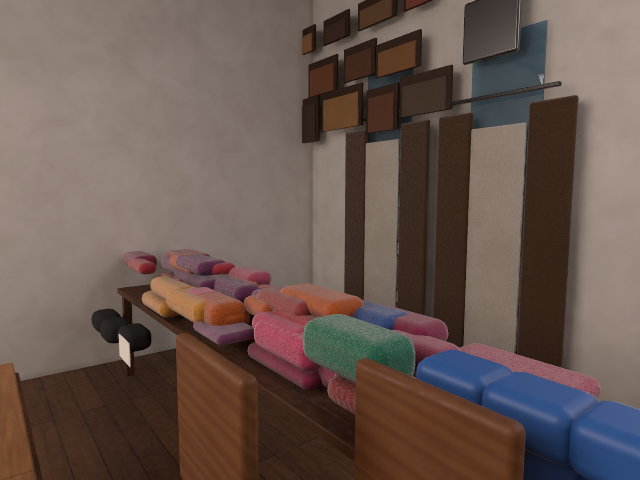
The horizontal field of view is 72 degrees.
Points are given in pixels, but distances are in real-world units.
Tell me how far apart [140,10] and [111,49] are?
0.513m

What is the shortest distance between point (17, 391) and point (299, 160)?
13.821 feet

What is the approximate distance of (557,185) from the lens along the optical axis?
323.4 centimetres

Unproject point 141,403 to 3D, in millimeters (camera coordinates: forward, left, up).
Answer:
(3585, 1450, -1328)

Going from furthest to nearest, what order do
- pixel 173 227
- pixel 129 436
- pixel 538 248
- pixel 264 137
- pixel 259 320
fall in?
pixel 264 137
pixel 173 227
pixel 538 248
pixel 129 436
pixel 259 320

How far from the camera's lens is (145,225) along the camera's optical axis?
4.569 metres

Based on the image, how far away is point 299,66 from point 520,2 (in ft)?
9.357

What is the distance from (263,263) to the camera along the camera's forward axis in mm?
5472

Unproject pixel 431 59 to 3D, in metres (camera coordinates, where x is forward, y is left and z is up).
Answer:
(4.221, -1.067, 1.727)

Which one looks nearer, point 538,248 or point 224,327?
point 224,327

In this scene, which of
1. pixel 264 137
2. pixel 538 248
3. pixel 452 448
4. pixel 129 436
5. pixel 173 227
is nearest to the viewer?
pixel 452 448

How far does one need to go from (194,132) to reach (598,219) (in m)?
3.879

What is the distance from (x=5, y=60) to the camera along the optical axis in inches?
147.74

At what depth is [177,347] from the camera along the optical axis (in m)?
1.357

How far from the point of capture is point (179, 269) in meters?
3.464

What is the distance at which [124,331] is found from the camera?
137.08 inches

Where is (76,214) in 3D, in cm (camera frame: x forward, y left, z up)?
(417.5, 230.4, 24.1)

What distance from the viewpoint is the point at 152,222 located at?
15.124 feet

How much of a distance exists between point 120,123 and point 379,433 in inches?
165.30

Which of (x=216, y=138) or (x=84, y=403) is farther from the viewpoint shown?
(x=216, y=138)

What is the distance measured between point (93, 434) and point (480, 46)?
419.6 cm

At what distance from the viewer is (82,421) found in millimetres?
3298

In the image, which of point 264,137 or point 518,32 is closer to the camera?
point 518,32
